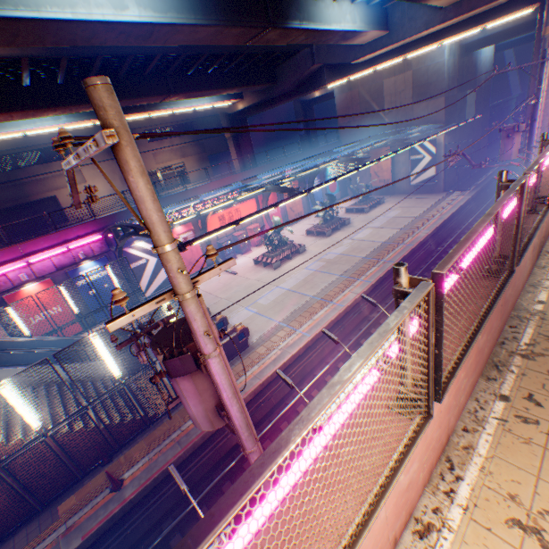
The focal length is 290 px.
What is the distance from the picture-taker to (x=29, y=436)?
30.7 ft

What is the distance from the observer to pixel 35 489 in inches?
367

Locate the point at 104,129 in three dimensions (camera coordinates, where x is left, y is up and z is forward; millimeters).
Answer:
(1375, 1170, 2340)

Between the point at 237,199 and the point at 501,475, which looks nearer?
the point at 501,475

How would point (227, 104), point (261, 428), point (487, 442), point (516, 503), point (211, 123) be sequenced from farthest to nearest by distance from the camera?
1. point (211, 123)
2. point (227, 104)
3. point (261, 428)
4. point (487, 442)
5. point (516, 503)

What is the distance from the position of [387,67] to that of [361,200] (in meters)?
13.3

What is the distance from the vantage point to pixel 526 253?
14.5 ft

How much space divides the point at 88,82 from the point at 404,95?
117 ft

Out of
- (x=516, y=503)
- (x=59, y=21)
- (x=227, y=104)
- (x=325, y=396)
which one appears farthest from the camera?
(x=227, y=104)

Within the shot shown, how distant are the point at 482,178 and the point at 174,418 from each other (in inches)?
1523

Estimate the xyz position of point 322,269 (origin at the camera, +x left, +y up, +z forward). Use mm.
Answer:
(-3590, 368, 21188)

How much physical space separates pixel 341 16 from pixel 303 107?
29.7m

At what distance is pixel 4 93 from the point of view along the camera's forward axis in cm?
1588

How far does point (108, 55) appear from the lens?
1592cm

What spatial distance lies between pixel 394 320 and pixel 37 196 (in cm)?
4395

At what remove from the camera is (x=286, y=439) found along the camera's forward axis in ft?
3.33

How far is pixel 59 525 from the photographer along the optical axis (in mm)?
9048

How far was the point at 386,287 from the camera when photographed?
61.4ft

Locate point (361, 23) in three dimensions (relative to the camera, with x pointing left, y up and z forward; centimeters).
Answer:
(-534, 1541, 1781)

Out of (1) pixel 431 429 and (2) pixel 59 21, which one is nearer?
(1) pixel 431 429

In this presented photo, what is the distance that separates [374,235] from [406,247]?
398cm

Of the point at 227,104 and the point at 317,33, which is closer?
the point at 317,33

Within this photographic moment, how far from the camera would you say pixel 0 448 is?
8.56 metres
